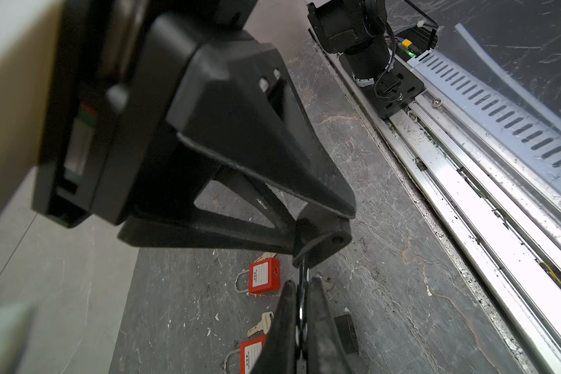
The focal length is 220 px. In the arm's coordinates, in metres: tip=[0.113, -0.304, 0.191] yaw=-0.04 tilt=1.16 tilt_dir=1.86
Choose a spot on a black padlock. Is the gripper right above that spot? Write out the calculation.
Black padlock: pixel (347, 334)
Where the gripper would land: (408, 313)
Error right in the picture ≈ -0.062 m
Error up in the picture ≈ -0.017 m
Picture right, in the arm's axes = (cos(yaw), sin(yaw)) = (cos(-0.04), sin(-0.04)) = (0.999, -0.040)
Picture up, in the arm's axes = (-sin(yaw), cos(yaw)) = (0.040, 0.999)
Move = error right × picture right + error up × picture up = -0.062 × (0.999, -0.040) + (-0.017) × (0.040, 0.999) = (-0.063, -0.015) m
New position = tip + move = (0.113, -0.304) + (-0.063, -0.015) = (0.050, -0.319) m
Length of the move = √((-0.063)² + (-0.015)²) = 0.065 m
Lined up (within 0.02 m)? 0.065 ≥ 0.02, so no
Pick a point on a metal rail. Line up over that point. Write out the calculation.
Metal rail: pixel (463, 197)
Where the gripper would land: (408, 313)
Error right in the picture ≈ 0.082 m
Error up in the picture ≈ 0.097 m
Picture right, in the arm's axes = (cos(yaw), sin(yaw)) = (cos(-0.04), sin(-0.04)) = (0.999, -0.040)
Picture up, in the arm's axes = (-sin(yaw), cos(yaw)) = (0.040, 0.999)
Move = error right × picture right + error up × picture up = 0.082 × (0.999, -0.040) + 0.097 × (0.040, 0.999) = (0.086, 0.094) m
New position = tip + move = (0.113, -0.304) + (0.086, 0.094) = (0.199, -0.210) m
Length of the move = √(0.086² + 0.094²) = 0.127 m
Lined up to begin with (within 0.02 m)? 0.127 ≥ 0.02, so no
